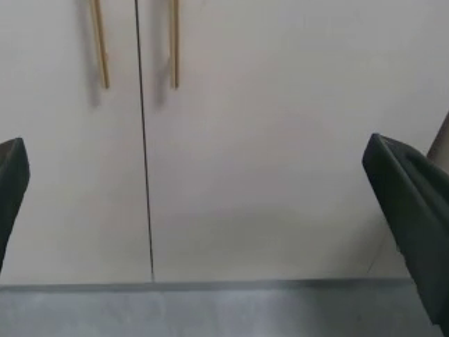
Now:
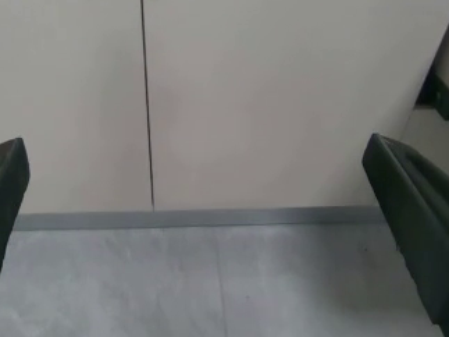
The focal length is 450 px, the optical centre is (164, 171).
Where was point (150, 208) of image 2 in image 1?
[149, 279]
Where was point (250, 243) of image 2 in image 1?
[247, 308]
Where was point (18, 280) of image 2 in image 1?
out of view
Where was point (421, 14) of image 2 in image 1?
[413, 124]
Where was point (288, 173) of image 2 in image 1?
[284, 253]
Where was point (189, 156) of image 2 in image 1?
[188, 240]
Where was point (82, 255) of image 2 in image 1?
[83, 321]
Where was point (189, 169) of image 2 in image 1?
[188, 250]
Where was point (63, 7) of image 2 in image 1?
[66, 121]
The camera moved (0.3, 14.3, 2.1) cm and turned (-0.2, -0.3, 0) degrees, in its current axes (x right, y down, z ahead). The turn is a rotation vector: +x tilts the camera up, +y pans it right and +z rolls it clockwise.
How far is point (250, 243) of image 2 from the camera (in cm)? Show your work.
Same point in image 1: (247, 308)
Lens distortion: small
With the camera's turn undone = (247, 308) rotated by (0.2, 0.3, 0) degrees = (249, 306)
Parallax in y = 306 - 243 = 63 px
Pixels from centre = 306 - 171 = 135 px
Depth = (focal length · move down - pixels from centre · move ahead) / parallax = (450 · 14.3 - 135 · 2.1) / 63 = (6435 - 283.5) / 63 = 6151.5 / 63 = 97.6 cm
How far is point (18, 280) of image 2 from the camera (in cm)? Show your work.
Same point in image 1: out of view, so can't triangulate
Depth ≈ 90.7 cm
